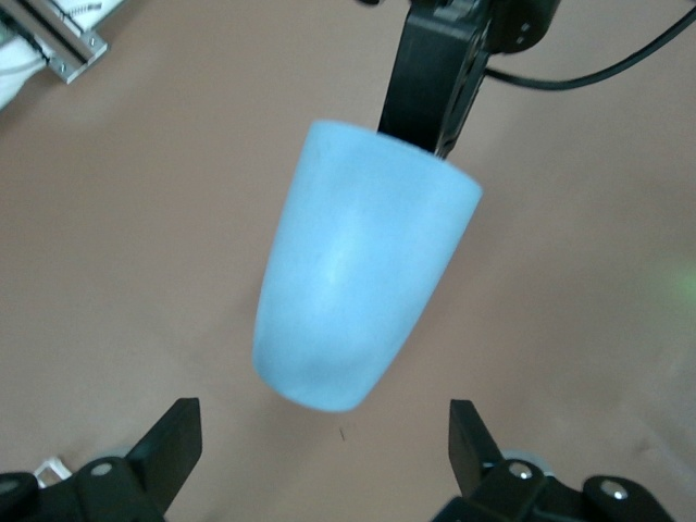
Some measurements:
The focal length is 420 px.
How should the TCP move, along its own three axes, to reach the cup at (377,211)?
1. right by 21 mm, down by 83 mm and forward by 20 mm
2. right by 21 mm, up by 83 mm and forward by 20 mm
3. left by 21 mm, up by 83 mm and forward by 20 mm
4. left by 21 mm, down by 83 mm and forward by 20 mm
2
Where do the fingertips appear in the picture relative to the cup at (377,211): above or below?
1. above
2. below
2
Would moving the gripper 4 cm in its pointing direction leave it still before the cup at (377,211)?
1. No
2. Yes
1
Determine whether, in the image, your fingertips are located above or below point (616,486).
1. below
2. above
2
